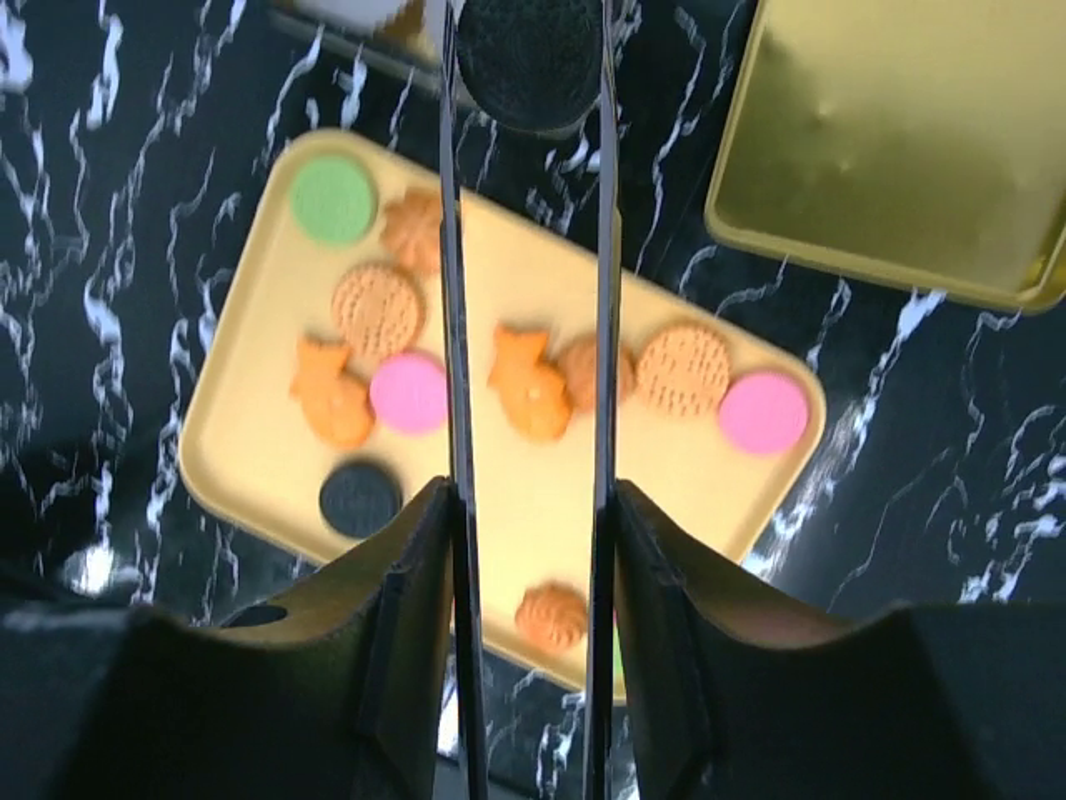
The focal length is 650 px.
Q1. open gripper how much for the green cookie at (335, 200), in inches? Roughly is fine. Say it as you would aloud.
A1. Two inches

Q2. Tell me the distance from the camera to the black cookie at (360, 499). Use inches. Roughly is fine. Say it as you would aloud.
A2. Fourteen inches

Q3. Depth estimate for the yellow tray at (254, 462), please. Use inches. Roughly is fine. Say it as you would aloud.
A3. Fifteen inches

